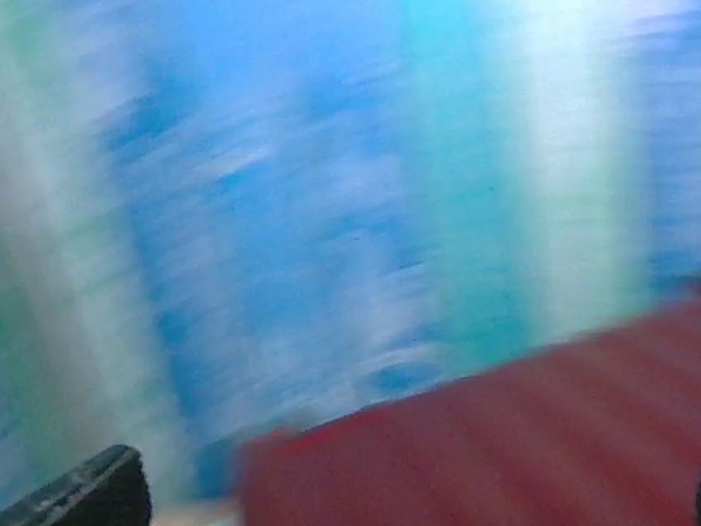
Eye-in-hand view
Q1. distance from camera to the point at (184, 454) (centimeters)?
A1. around 69.5cm

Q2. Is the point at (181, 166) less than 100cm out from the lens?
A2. yes

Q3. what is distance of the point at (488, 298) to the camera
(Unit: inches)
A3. around 23.4in

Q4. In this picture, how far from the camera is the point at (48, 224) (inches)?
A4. around 25.2in

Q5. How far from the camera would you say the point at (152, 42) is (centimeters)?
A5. around 57.8cm

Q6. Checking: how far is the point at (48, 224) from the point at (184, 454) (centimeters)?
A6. around 26.7cm

